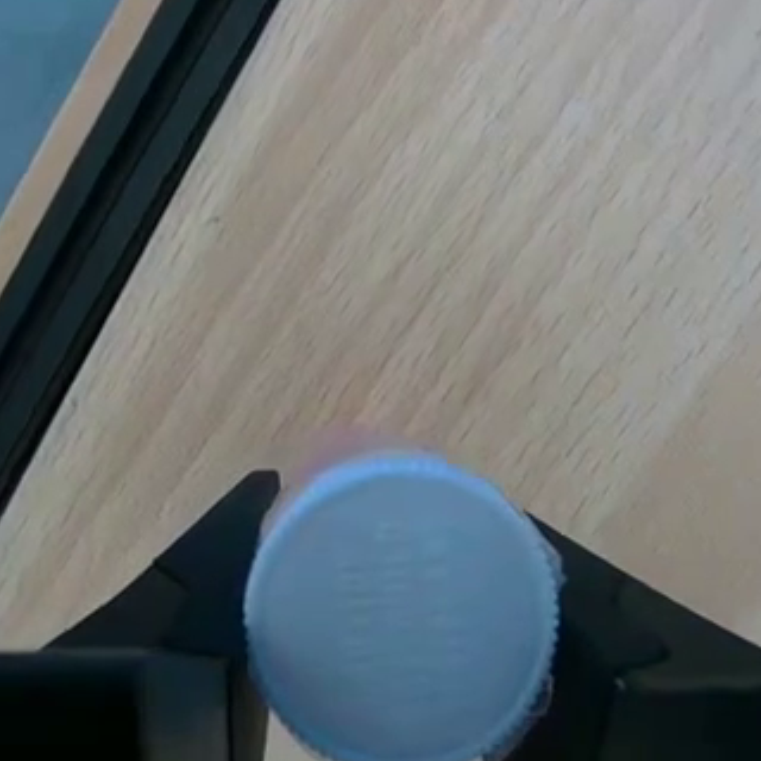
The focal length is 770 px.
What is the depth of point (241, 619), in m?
0.064
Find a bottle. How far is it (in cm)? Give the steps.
Pixel: (400, 617)
Edge pixels: (246, 596), (558, 633)
Apparent size = √((558 − 246)² + (633 − 596)²) = 314 px
Physical size ≈ 2.6 cm
Depth = focal length × physical size ÷ apparent size = 770 × 2.6 ÷ 314 = 6.4 cm
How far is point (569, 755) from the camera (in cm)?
6.5
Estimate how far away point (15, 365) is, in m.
0.157
